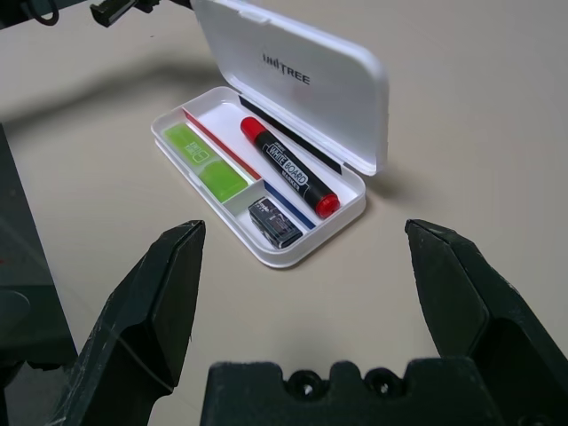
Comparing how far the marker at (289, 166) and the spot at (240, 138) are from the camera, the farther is the spot at (240, 138).
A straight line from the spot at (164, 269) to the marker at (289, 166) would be 16.9 centimeters long.
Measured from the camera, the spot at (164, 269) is 8.8 centimeters away.
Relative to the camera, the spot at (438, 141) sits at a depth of 26.6 centimeters.
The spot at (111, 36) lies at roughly 48.6 centimeters from the camera.
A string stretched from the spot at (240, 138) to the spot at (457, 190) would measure 17.0 centimeters.
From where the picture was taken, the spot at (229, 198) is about 23.8 centimeters away.
